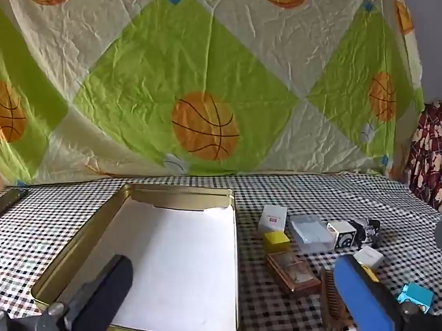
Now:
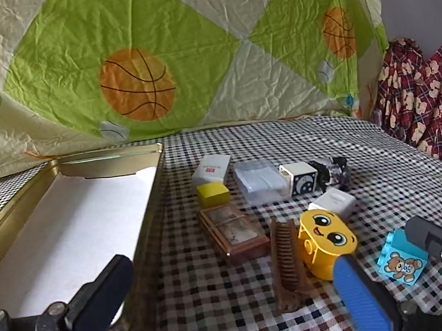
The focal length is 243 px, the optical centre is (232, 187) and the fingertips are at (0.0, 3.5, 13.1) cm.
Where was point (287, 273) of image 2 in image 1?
[333, 307]
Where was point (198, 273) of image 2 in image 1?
[268, 302]
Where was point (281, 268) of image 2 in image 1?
[329, 303]
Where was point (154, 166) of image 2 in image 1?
[224, 208]
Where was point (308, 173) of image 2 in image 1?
[350, 231]
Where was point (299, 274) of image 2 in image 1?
[340, 309]
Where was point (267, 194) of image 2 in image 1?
[317, 245]
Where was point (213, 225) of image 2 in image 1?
[279, 267]
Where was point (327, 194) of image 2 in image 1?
[362, 251]
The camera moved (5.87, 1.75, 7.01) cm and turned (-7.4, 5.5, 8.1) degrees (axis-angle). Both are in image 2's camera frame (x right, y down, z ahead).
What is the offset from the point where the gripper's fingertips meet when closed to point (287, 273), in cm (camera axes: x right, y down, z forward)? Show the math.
Same point in image 1: (333, 307)
Lens distortion: too large to triangulate
Depth ≈ 17.8 cm
Right of the camera ≈ 4.3 cm
Down from the camera ≈ 6.7 cm
From the fingertips = (right, down, depth) − fingertips = (4.3, 6.7, 17.8) − (0.0, 3.5, 13.1) = (4.3, 3.2, 4.7) cm
Is that point where the fingertips would close? no
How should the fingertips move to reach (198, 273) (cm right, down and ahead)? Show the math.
Same point in image 1: (268, 302)
Lens distortion: too large to triangulate
Depth ≈ 19.2 cm
Right of the camera ≈ -2.8 cm
Down from the camera ≈ 7.2 cm
From the fingertips = (right, down, depth) − fingertips = (-2.8, 7.2, 19.2) − (0.0, 3.5, 13.1) = (-2.8, 3.7, 6.1) cm
Is that point where the fingertips would close? no
